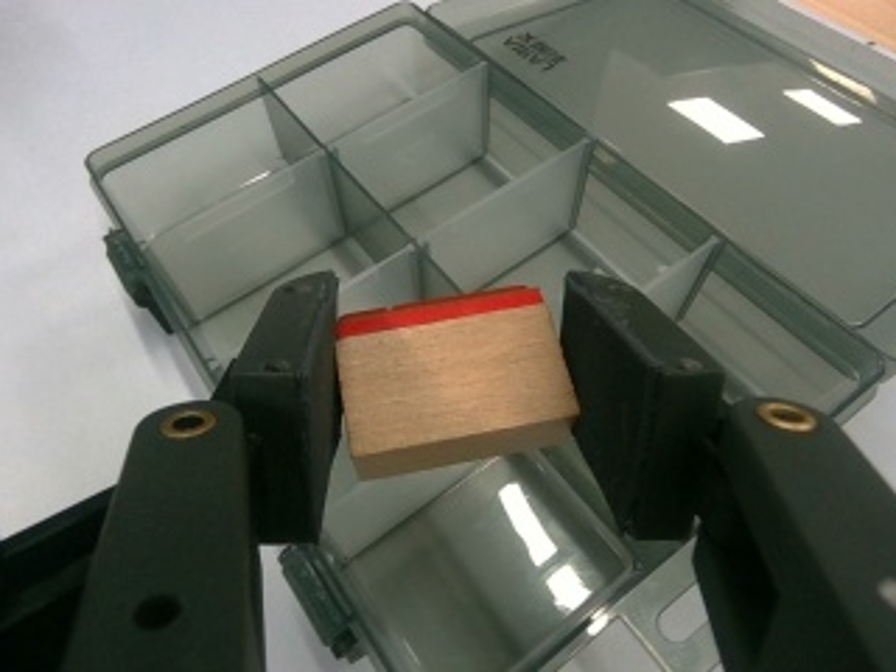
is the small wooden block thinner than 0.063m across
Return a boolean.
True
